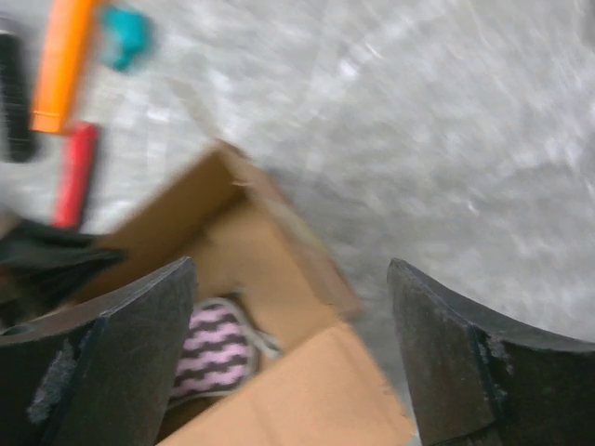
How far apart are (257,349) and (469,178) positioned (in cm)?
25.0

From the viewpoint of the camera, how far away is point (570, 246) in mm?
295

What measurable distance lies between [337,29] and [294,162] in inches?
5.95

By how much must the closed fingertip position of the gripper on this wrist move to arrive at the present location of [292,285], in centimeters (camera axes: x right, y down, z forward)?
(-0.6, 4.2, 19.3)

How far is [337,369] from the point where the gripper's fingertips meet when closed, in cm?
11.4

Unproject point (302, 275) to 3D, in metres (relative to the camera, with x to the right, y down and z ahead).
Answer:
(-0.002, 0.051, 0.340)

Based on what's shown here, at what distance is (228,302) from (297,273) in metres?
0.074

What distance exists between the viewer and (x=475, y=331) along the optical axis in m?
0.079

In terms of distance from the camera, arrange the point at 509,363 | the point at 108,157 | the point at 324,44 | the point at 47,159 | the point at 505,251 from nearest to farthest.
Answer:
1. the point at 509,363
2. the point at 505,251
3. the point at 324,44
4. the point at 108,157
5. the point at 47,159

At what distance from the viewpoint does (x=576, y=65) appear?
314 millimetres

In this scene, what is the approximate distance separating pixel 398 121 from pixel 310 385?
0.250 meters

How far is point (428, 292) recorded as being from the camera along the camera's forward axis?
0.351 feet

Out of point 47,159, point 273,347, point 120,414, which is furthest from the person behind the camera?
point 47,159

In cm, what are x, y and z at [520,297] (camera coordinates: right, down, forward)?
(17.8, 6.4, 29.9)

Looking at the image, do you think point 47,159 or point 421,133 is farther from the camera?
point 47,159

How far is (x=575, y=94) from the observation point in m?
0.311

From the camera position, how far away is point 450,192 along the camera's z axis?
1.078 ft

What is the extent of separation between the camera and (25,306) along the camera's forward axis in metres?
0.261

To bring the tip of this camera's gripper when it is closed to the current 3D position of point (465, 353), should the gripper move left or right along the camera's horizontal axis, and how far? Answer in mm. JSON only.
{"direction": "right", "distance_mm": 41}

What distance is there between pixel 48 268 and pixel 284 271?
187 mm

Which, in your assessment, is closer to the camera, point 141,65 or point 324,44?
point 324,44

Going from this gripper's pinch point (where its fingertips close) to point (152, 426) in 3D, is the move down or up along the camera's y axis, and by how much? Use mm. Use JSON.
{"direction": "down", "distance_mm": 44}

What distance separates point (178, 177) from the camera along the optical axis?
11.32 inches

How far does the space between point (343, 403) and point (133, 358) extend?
0.542 feet

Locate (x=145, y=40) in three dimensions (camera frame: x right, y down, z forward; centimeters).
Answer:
(-19.9, -22.5, 45.2)

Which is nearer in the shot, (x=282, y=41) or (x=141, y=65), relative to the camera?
(x=282, y=41)

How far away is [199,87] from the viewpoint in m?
0.430
